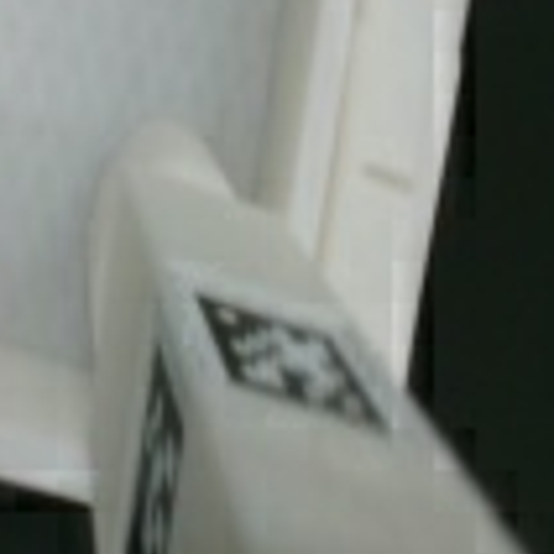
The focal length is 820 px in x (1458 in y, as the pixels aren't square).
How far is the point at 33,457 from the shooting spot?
0.509 feet

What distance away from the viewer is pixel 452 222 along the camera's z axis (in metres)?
0.202

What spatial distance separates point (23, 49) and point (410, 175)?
8.1cm

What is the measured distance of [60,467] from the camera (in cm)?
15.6

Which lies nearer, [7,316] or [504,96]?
[7,316]

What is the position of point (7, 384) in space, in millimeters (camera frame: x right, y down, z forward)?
(-56, 13, 167)

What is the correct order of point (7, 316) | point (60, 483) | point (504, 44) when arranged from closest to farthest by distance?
point (60, 483)
point (7, 316)
point (504, 44)

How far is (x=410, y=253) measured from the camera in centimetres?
16.9

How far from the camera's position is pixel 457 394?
20.9 centimetres

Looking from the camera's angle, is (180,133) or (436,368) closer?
(180,133)

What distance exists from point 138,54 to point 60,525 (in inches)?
2.53

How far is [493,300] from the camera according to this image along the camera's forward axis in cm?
20.8

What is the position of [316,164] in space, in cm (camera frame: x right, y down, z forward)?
(0.8, -1.2, 16.3)

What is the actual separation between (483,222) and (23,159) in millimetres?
108

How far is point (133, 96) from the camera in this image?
17.7 cm

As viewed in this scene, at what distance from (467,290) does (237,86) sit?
2.54 inches

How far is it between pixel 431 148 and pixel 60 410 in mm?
80

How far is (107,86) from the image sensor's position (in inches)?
6.91

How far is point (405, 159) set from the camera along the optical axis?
16.6 centimetres

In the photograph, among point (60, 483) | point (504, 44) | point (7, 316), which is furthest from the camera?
point (504, 44)

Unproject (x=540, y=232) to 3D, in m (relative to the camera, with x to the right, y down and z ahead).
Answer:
(0.064, -0.006, 0.209)

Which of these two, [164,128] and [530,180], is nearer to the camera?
[164,128]
